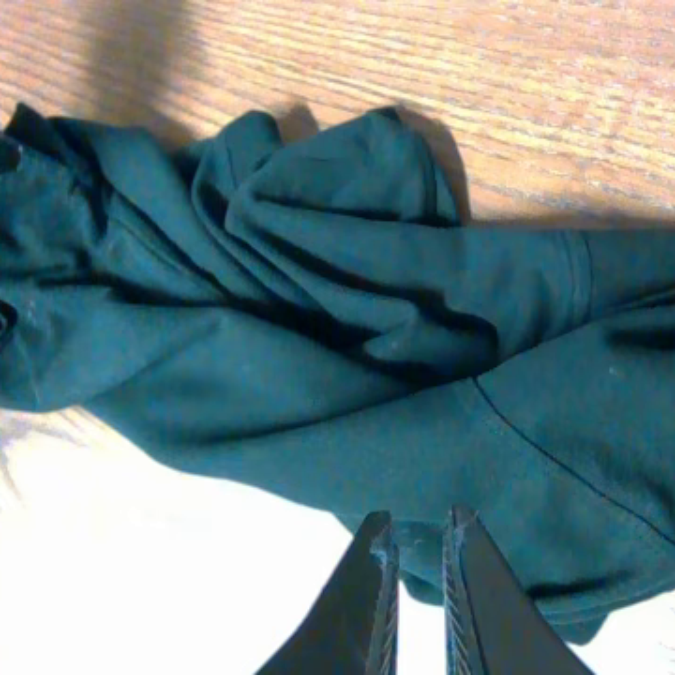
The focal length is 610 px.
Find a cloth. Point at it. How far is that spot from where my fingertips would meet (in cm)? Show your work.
Where the fingertips would meet: pixel (414, 557), depth ≈ 9.5 cm
Cloth: pixel (366, 357), depth ≈ 31.2 cm
Forward = object depth - fingertip depth = 31.2 - 9.5 = 21.7 cm
Right of the fingertips ≈ -2.5 cm
Down from the fingertips ≈ -2.3 cm
Straight-line distance = √(forward² + right² + down²) = √(21.7² + (-2.5)² + (-2.3)²) = 22.0 cm
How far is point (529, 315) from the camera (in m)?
0.29
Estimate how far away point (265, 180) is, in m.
0.33
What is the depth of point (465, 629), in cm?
6.3
